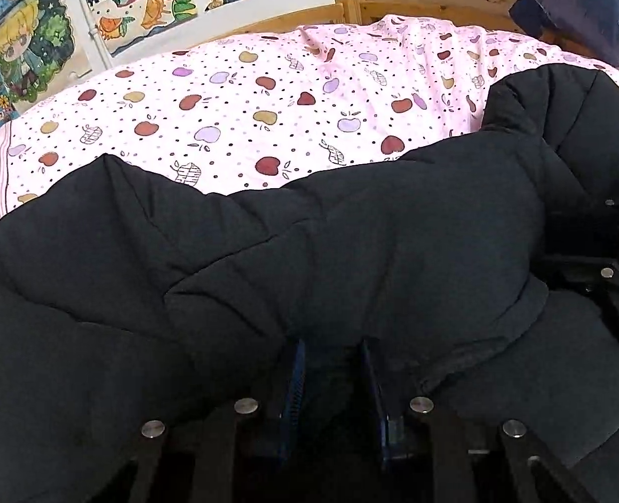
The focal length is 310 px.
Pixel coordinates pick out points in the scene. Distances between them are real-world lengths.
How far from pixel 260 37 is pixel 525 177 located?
0.963 ft

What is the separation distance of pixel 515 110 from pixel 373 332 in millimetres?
200

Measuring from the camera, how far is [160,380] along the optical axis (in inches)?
4.16

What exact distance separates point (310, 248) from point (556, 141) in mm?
203

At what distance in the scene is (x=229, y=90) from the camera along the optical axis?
0.238 m

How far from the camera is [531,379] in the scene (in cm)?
10.6

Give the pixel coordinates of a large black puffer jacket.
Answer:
(338, 232)

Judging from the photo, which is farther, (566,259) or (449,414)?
(566,259)

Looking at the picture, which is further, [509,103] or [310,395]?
[509,103]

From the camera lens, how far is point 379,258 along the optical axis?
0.454ft

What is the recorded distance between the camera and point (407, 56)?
0.275 m

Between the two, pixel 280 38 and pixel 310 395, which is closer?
pixel 310 395

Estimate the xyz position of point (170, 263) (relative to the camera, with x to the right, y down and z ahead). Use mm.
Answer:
(-62, 4, 129)

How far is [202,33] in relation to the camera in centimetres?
64.1

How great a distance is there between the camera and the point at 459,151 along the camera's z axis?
17.7 cm

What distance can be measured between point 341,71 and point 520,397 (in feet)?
0.957

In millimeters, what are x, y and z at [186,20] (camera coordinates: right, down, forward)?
(-332, -608, 601)

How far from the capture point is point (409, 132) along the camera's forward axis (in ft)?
0.802

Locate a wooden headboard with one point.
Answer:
[438,2]
